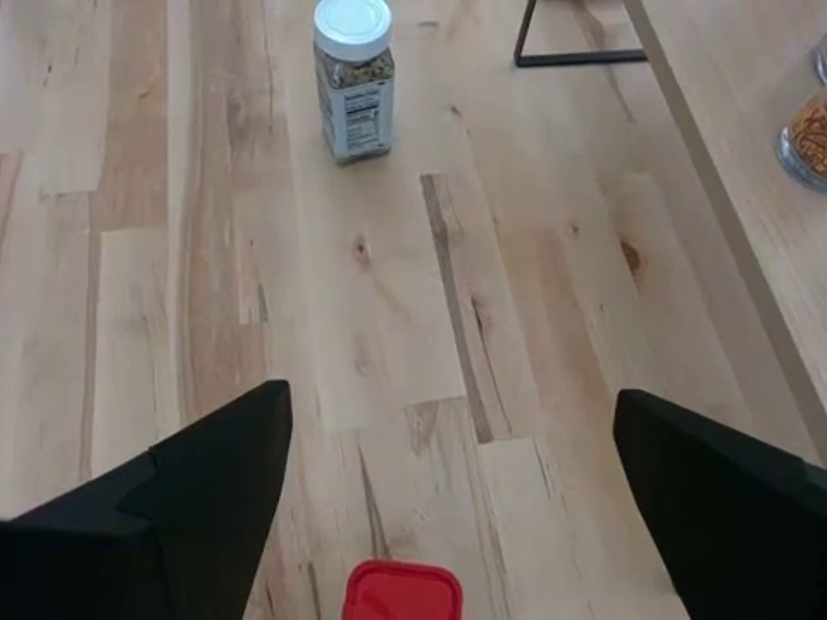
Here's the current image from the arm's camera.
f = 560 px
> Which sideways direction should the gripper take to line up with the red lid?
left
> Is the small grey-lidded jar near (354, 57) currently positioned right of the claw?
Nope
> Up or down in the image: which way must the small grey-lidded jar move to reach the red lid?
down
